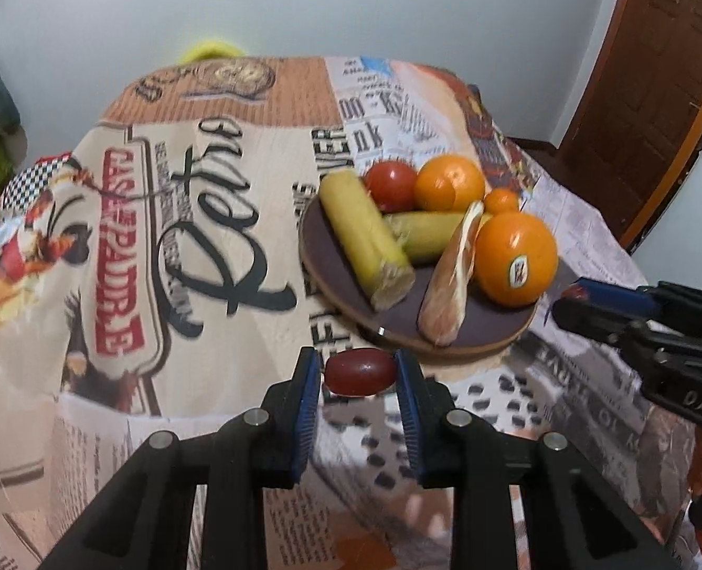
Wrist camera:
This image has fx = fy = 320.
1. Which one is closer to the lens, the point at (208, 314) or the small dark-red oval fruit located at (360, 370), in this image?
The small dark-red oval fruit located at (360, 370).
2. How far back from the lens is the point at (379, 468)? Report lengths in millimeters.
150mm.
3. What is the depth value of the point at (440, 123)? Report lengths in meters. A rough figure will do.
0.38m.
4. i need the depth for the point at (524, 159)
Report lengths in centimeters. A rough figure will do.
40cm.
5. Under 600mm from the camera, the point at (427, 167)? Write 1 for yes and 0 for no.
1
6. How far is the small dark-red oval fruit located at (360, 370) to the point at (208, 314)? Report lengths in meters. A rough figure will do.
0.12m.
